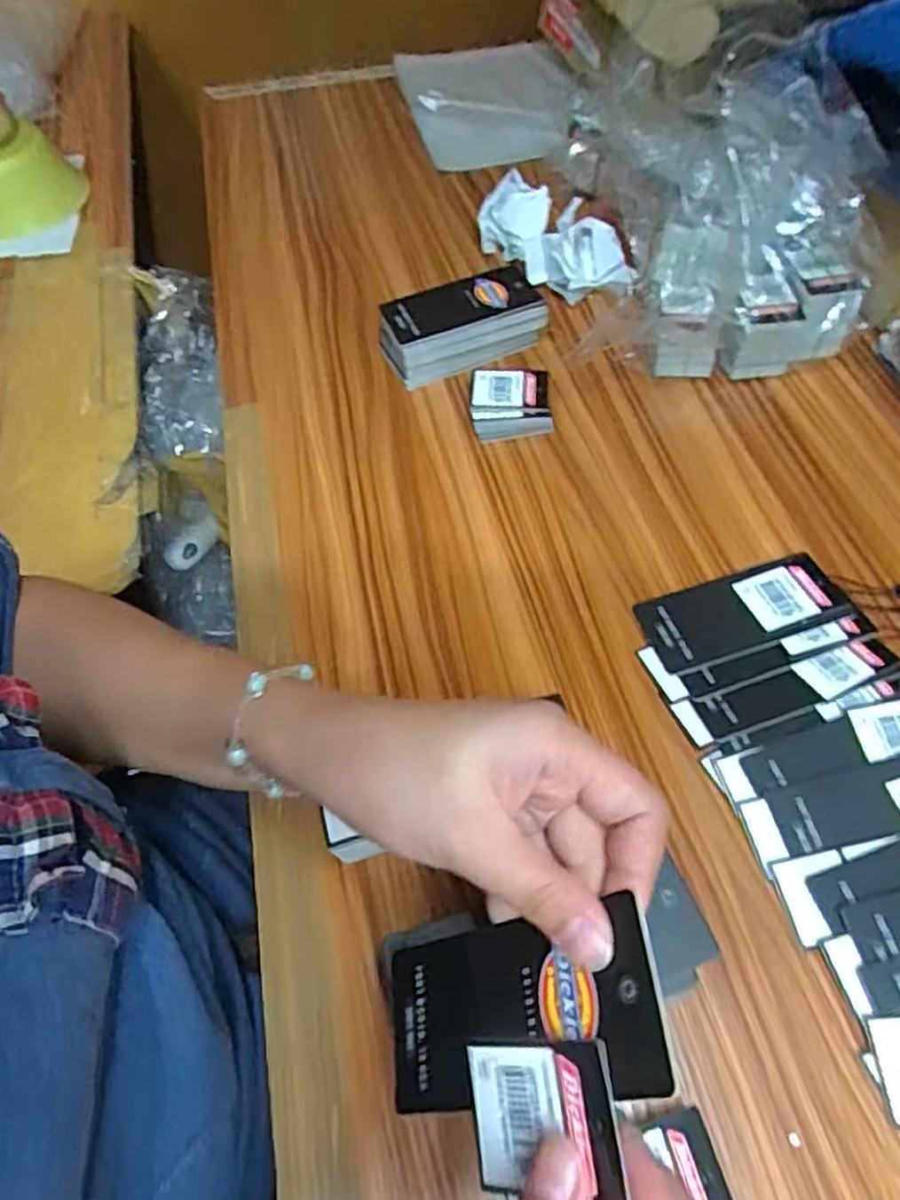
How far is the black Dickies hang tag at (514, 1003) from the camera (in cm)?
21.8
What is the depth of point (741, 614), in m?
0.388
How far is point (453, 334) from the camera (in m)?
0.489
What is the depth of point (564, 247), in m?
0.528
